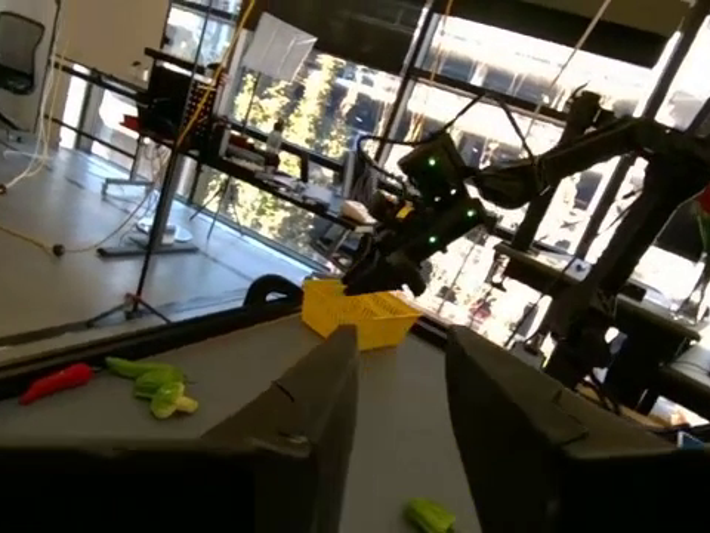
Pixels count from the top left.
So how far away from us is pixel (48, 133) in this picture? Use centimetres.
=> 383 centimeters
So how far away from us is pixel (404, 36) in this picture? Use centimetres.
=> 329 centimeters
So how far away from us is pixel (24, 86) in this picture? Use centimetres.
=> 374 centimeters
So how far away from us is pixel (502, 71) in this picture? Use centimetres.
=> 311 centimeters
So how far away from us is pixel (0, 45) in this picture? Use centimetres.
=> 368 centimeters
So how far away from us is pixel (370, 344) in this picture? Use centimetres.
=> 63 centimeters
